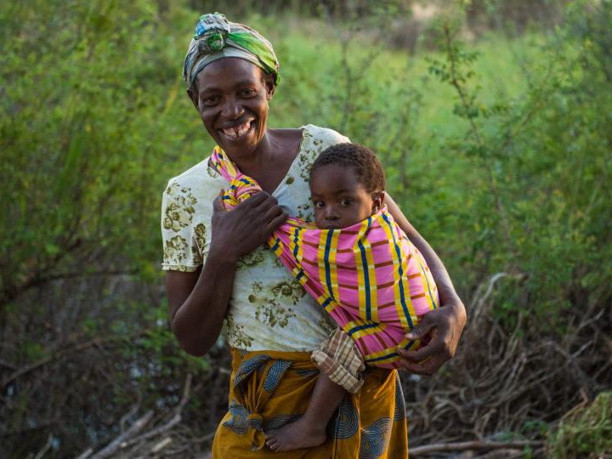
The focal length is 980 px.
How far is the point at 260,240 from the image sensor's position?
84.6 inches

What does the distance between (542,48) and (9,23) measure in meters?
2.89

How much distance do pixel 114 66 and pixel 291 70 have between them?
188 centimetres

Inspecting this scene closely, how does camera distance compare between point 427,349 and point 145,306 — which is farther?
point 145,306

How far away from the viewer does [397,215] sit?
7.81ft

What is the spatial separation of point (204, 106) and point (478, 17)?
27.0ft

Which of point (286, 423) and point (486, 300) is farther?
point (486, 300)

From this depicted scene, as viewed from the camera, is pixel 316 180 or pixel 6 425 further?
pixel 6 425

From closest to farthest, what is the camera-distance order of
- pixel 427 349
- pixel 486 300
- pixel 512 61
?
pixel 427 349
pixel 486 300
pixel 512 61

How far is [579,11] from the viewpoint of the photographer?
5285mm

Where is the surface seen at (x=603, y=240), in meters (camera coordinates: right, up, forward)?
(1.51, -0.05, 4.92)

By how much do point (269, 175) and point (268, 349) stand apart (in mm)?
410

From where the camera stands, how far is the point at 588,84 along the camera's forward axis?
220 inches

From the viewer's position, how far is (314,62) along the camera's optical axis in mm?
6325

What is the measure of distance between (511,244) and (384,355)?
2498mm

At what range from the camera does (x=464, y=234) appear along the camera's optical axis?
190 inches

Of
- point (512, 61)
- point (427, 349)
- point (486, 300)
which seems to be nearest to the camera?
point (427, 349)

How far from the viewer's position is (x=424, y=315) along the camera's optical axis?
7.02ft

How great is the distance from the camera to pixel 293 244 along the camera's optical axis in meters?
2.15

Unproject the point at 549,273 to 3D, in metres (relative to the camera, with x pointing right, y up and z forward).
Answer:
(1.08, -0.19, 4.29)

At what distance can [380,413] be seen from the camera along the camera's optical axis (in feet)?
7.48

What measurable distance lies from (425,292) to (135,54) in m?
3.67

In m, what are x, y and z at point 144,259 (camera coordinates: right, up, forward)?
(-0.78, -0.15, 4.74)
